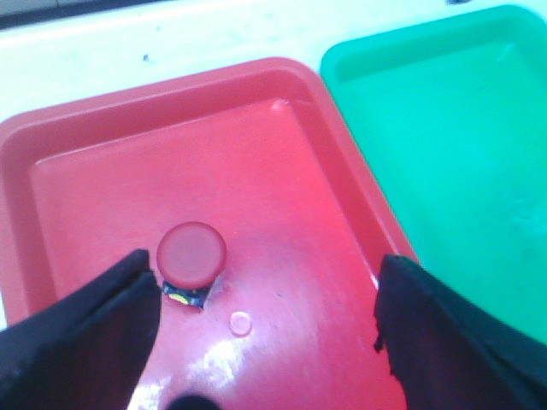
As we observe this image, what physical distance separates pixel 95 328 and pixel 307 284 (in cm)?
24.5

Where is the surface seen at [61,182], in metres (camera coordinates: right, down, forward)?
(-0.158, -0.003, 0.315)

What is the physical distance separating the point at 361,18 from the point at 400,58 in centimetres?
6.8

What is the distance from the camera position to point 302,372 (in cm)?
28.3

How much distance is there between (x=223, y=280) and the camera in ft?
0.99

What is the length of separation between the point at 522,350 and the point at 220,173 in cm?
28.5

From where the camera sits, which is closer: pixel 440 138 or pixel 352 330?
pixel 352 330

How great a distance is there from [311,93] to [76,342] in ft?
1.01

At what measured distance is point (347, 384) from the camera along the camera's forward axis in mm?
285

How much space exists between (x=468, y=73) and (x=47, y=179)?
1.310ft

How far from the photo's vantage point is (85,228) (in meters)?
0.30

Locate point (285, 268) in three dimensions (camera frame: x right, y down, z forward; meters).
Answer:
(0.008, 0.062, 0.313)

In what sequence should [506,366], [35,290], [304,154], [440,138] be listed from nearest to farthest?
[506,366], [35,290], [304,154], [440,138]

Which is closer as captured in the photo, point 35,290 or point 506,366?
point 506,366

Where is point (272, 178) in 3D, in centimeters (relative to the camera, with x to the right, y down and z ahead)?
(-0.2, -0.6, 34.4)

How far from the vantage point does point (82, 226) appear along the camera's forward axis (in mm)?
304

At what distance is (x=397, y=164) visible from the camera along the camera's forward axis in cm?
36.9

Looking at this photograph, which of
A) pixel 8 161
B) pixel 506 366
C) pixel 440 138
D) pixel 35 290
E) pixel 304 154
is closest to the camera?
pixel 506 366

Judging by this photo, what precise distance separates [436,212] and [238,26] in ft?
0.83

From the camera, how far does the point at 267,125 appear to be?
36.6 cm

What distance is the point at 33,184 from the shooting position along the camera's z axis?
0.31 metres

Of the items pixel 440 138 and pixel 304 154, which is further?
pixel 440 138

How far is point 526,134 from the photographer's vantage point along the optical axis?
406mm
